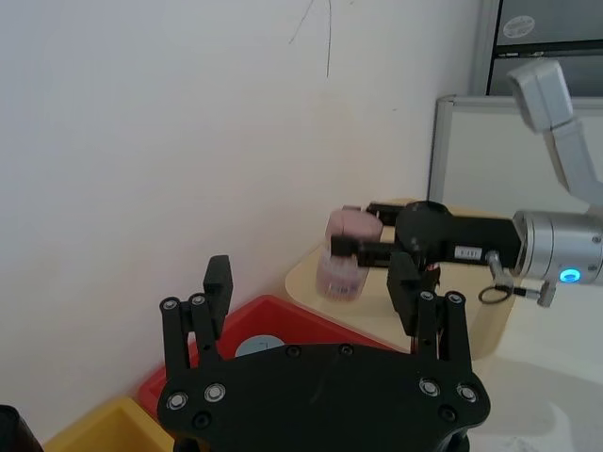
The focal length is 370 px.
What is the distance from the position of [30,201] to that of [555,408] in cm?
52.7

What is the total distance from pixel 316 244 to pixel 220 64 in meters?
0.297

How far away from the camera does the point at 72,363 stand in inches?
11.37

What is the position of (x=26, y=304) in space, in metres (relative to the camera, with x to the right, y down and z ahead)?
(-0.189, 0.053, 0.253)

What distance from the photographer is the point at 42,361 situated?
0.885ft

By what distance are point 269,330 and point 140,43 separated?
0.326 m

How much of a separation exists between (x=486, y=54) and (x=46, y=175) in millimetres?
1106

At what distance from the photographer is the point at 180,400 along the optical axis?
0.101 metres

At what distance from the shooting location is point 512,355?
47.1 centimetres

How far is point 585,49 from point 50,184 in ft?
3.803

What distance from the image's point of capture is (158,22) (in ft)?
0.931

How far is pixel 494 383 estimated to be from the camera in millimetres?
428

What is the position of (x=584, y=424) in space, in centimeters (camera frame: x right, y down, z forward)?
(29.5, 20.5, 38.2)

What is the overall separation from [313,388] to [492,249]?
236 millimetres

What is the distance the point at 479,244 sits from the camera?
28.6cm

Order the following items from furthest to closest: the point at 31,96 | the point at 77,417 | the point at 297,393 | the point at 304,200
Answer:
1. the point at 304,200
2. the point at 77,417
3. the point at 31,96
4. the point at 297,393

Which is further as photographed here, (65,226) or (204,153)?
(204,153)

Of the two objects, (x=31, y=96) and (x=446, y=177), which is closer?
(x=31, y=96)

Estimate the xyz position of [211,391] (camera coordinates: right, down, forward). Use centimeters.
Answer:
(-2.5, 4.6, 10.3)

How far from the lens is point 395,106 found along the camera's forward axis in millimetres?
672

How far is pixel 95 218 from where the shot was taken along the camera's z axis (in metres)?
0.280

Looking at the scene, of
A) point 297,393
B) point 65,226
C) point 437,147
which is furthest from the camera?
point 437,147

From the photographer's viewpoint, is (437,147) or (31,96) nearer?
(31,96)
